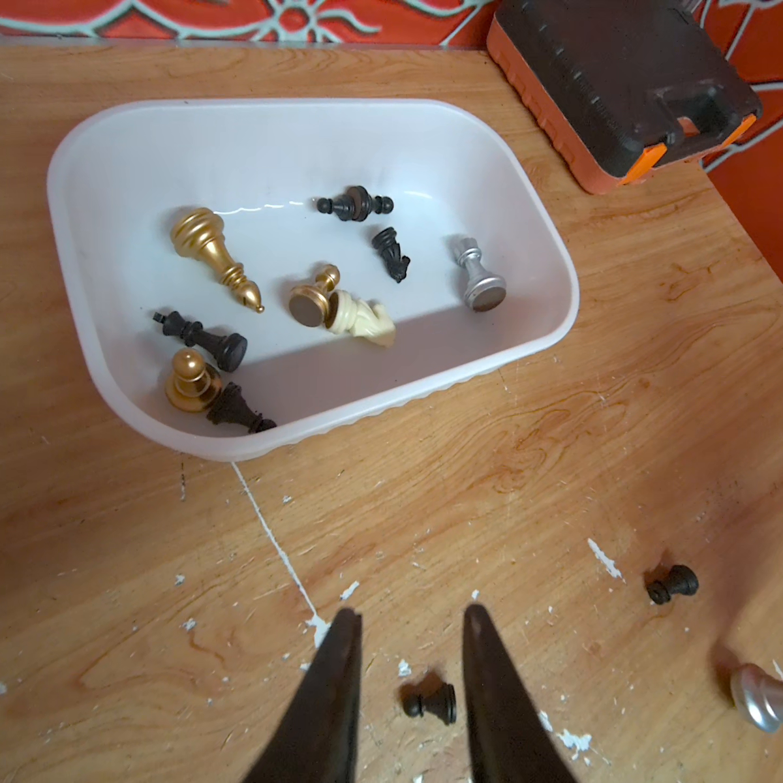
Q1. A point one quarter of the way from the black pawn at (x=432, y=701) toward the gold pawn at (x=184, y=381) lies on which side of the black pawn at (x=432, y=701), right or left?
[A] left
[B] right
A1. [A] left

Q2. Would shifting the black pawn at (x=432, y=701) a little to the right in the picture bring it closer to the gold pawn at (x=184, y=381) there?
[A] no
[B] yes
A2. [A] no

